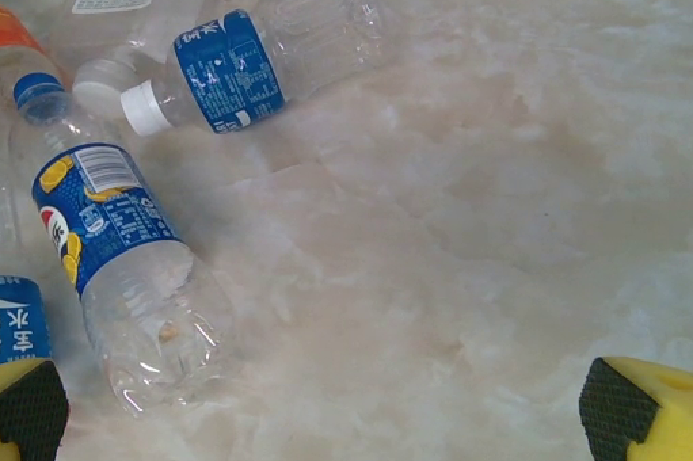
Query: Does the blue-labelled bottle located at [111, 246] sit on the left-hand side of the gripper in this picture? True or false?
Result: true
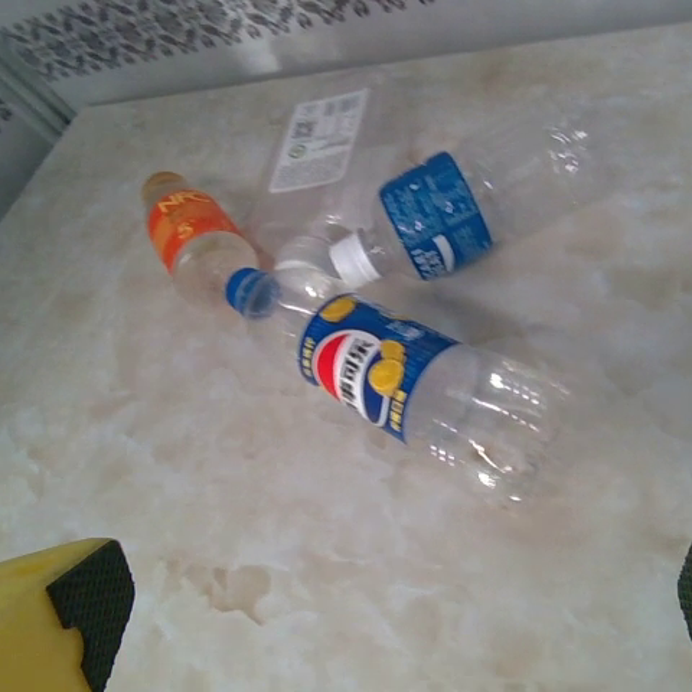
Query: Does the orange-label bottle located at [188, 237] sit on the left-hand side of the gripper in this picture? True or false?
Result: true
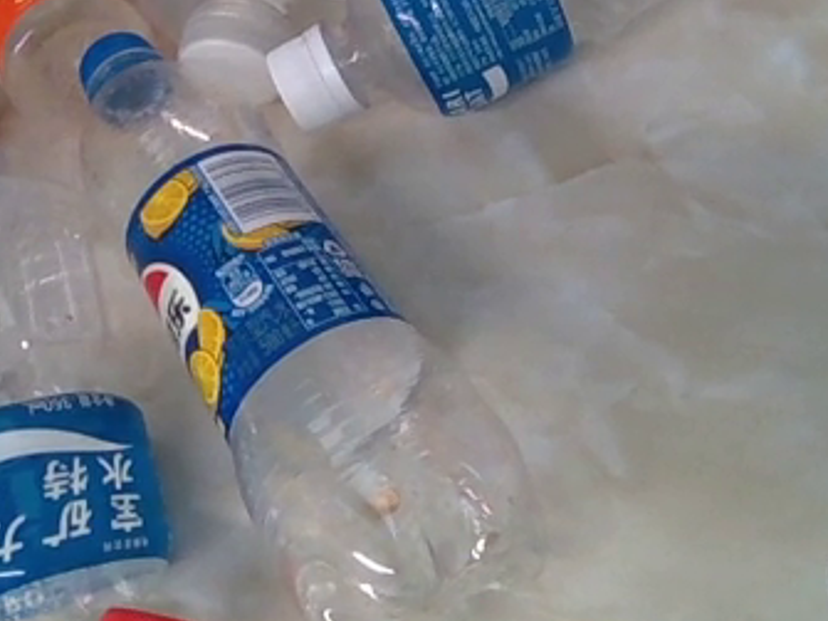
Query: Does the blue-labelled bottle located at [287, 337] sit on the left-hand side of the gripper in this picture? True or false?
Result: true
